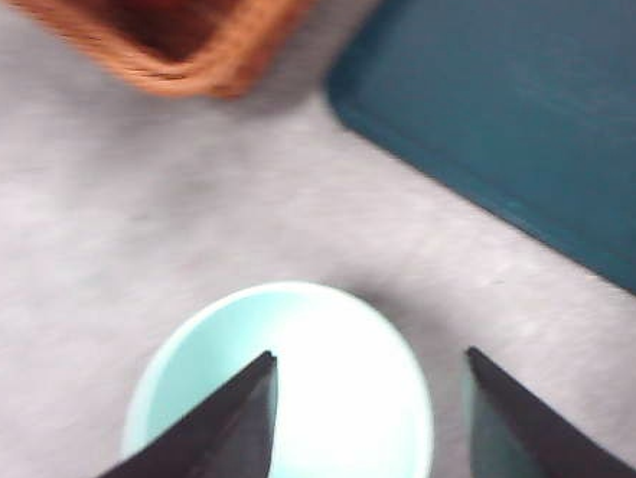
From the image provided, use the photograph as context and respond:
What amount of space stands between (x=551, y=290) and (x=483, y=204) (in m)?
0.053

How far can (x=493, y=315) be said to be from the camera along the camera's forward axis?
0.996 feet

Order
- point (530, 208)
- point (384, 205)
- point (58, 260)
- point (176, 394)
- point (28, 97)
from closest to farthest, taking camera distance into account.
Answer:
point (176, 394) < point (530, 208) < point (384, 205) < point (58, 260) < point (28, 97)

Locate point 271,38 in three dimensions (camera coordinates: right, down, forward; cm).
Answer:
(-2.5, -11.0, 35.5)

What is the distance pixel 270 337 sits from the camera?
307 millimetres

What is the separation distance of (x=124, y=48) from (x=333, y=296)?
166 millimetres

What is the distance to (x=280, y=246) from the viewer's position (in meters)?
0.344

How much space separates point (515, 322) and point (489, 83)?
12.9cm

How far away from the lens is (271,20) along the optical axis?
1.049 feet

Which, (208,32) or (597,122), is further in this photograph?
(208,32)

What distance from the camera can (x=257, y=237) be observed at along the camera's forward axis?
34.8cm

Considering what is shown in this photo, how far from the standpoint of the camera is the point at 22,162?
1.323ft

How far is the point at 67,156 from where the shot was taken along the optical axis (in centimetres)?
39.7

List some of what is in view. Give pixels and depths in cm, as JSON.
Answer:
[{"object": "teal bowl", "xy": [328, 406], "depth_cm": 31.0}, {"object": "brown wicker basket", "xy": [52, 7], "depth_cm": 35.2}, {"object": "dark flat tray", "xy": [584, 119], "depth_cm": 31.9}]

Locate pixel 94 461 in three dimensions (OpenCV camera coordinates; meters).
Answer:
(-0.108, 0.108, 0.331)

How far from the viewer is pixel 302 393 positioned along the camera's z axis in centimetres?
31.6

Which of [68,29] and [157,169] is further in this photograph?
[157,169]

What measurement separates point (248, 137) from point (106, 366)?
0.142 meters
